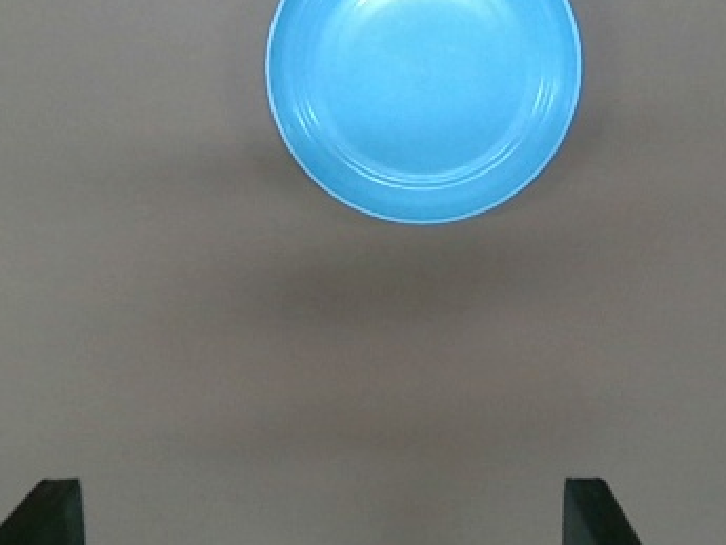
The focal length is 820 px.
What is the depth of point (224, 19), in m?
0.527
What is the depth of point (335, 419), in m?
0.598
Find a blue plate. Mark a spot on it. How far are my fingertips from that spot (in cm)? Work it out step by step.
Where the fingertips would meet: pixel (325, 494), depth ≈ 16.4 cm
Blue plate: pixel (426, 68), depth ≈ 52.7 cm
Ahead = object depth - fingertip depth = 52.7 - 16.4 = 36.3 cm
Right of the fingertips ≈ 4.2 cm
Down from the fingertips ≈ -13.8 cm
Distance = √(ahead² + right² + down²) = √(36.3² + 4.2² + (-13.8)²) = 39.1 cm
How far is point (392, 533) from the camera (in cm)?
62.3
